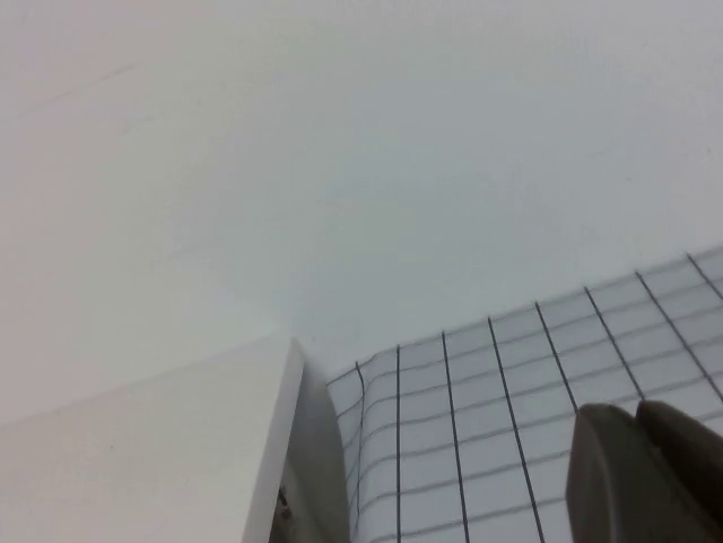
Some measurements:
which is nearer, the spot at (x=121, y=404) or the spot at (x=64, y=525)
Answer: the spot at (x=64, y=525)
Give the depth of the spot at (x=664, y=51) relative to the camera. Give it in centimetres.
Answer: It's roughly 64.1 cm from the lens.
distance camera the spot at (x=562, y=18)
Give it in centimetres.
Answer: Approximately 63.1 cm.
